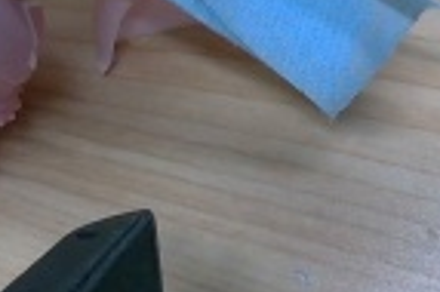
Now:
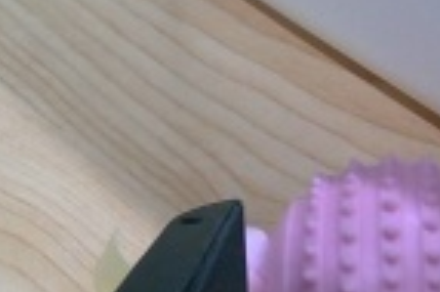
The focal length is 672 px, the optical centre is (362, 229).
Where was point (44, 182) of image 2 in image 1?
out of view
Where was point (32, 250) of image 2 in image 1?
out of view
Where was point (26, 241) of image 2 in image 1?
out of view
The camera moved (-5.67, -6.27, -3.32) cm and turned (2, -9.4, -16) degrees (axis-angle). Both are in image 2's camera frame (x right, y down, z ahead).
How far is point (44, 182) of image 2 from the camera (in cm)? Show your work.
In image 1: out of view, so can't triangulate
Depth by eye ≈ 19.2 cm
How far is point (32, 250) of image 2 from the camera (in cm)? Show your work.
In image 1: out of view, so can't triangulate
Depth by eye ≈ 18.1 cm
